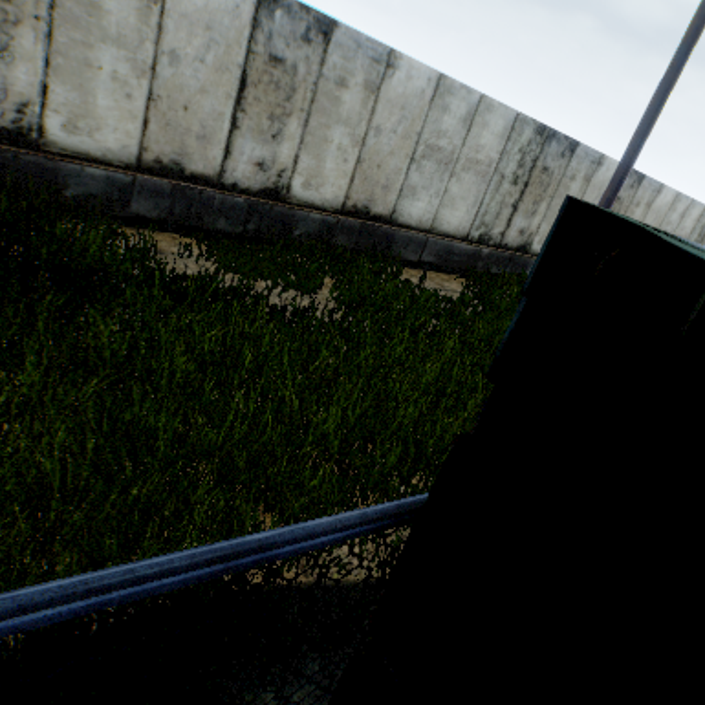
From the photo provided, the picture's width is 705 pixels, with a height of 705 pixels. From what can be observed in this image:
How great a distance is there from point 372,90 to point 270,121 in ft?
6.49

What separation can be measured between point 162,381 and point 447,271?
9892 millimetres

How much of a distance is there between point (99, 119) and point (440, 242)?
7119mm

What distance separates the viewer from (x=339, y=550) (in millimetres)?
4631

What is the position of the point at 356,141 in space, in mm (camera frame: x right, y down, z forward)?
(140, -3765, 10864)

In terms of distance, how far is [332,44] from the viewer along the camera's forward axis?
32.0 ft

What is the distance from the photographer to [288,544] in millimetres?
1235

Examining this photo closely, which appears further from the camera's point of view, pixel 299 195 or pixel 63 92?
pixel 299 195

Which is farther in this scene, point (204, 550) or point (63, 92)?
point (63, 92)

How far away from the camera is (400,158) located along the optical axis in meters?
11.5

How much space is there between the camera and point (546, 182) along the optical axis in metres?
14.2

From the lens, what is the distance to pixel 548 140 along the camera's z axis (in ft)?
44.1

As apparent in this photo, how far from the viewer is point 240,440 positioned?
16.7ft

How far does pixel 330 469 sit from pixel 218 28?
22.5 ft

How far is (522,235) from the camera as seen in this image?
14.7m

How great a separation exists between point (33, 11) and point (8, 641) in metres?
7.39

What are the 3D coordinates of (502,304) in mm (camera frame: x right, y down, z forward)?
(3148, -976, 11880)

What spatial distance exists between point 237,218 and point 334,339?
4.02 meters

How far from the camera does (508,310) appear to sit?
41.2 feet

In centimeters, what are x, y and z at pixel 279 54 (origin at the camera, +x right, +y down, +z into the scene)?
(-103, -451, 940)

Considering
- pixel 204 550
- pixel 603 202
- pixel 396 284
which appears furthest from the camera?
pixel 396 284

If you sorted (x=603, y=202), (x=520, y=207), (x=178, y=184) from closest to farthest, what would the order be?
1. (x=603, y=202)
2. (x=178, y=184)
3. (x=520, y=207)
